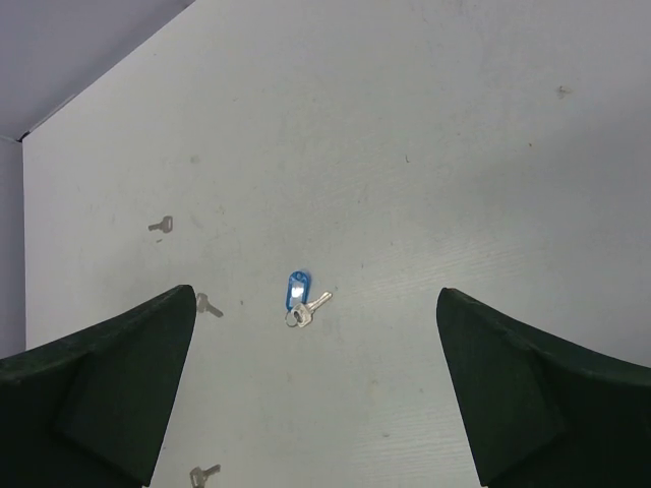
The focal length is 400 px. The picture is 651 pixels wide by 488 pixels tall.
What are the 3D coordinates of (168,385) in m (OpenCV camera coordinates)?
(-0.048, 0.044, 0.122)

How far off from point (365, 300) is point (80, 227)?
55.3cm

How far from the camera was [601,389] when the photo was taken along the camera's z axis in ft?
0.205

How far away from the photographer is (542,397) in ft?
0.260

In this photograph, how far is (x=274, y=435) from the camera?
1.453ft

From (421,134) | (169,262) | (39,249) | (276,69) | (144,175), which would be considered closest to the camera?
(421,134)

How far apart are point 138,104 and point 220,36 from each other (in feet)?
0.615

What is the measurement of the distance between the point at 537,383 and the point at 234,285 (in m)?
0.447

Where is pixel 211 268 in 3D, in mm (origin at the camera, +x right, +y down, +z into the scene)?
(-146, 34, 522)

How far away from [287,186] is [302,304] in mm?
141

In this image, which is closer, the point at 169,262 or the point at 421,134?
the point at 421,134

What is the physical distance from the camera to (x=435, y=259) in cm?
37.8

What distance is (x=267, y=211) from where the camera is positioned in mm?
488

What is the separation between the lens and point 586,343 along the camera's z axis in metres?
0.310

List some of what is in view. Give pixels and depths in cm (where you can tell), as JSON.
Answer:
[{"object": "keys", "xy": [317, 301], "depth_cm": 43.5}, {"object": "keyring", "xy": [296, 290]}]

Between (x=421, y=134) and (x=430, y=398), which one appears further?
(x=421, y=134)

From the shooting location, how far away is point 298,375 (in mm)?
437

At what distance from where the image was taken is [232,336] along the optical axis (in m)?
0.490
